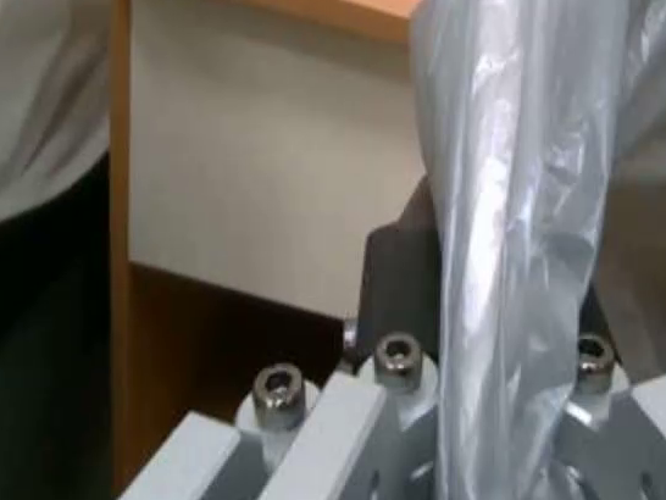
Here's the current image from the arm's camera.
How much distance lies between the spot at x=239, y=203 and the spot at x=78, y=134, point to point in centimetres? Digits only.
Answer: 15.7
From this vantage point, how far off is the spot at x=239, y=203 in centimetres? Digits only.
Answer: 38.4
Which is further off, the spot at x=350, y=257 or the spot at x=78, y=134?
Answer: spot at x=78, y=134
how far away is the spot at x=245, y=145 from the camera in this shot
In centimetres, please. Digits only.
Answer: 36.9
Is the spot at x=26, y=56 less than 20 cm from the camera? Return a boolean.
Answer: false
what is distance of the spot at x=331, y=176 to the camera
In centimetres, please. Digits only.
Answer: 36.6
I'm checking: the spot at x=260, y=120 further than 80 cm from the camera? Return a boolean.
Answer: false
